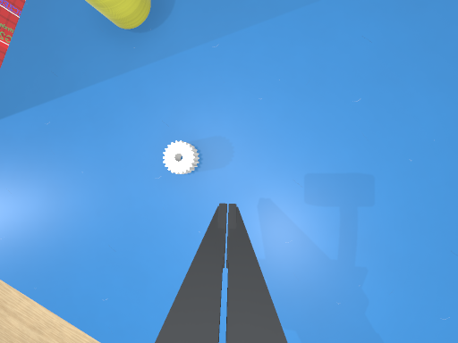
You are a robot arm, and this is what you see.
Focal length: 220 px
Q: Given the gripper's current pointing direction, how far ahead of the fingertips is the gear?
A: 10.1 cm
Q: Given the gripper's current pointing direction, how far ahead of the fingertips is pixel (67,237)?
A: 7.8 cm
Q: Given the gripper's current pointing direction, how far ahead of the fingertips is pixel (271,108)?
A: 13.3 cm
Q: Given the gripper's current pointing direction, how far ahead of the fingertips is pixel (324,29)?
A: 17.1 cm
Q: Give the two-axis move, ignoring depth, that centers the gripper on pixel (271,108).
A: 4.6 cm to the right, 3.4 cm up
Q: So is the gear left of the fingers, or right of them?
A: left
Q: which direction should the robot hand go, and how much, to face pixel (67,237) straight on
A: 21.0 cm to the left, 11.8 cm down
